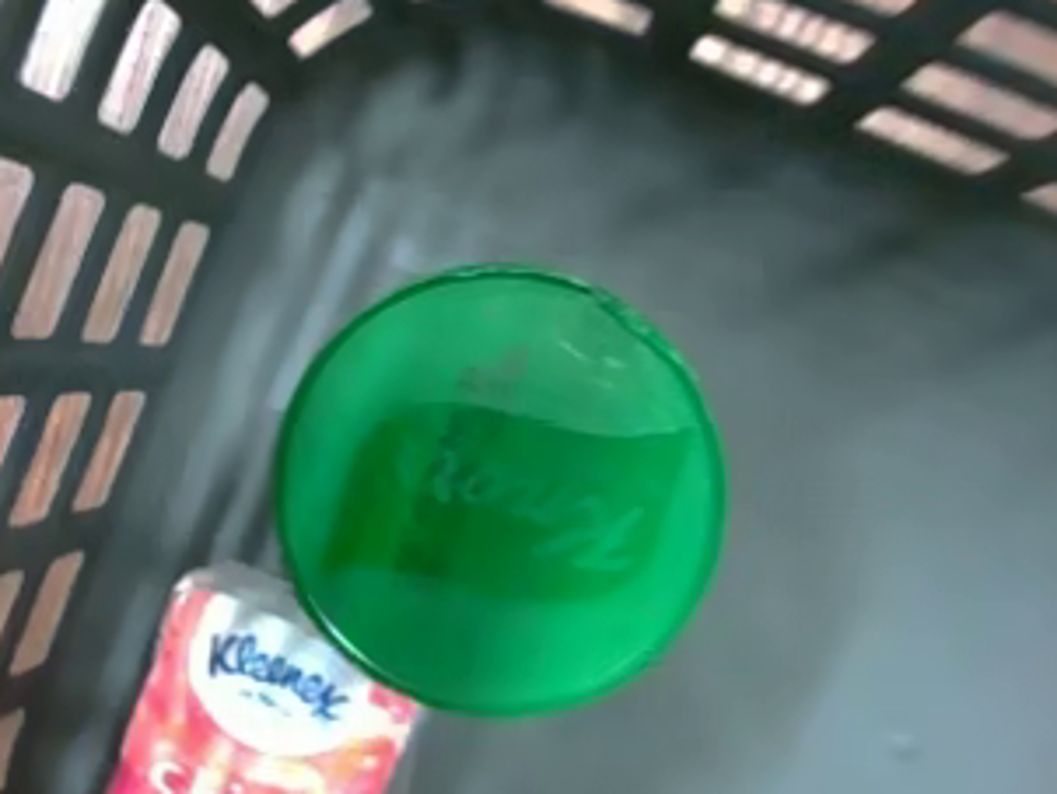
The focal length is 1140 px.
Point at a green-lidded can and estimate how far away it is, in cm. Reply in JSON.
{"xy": [502, 456], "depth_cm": 16.2}
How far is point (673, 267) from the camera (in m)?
0.24
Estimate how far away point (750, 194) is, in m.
0.24
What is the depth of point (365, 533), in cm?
16.2
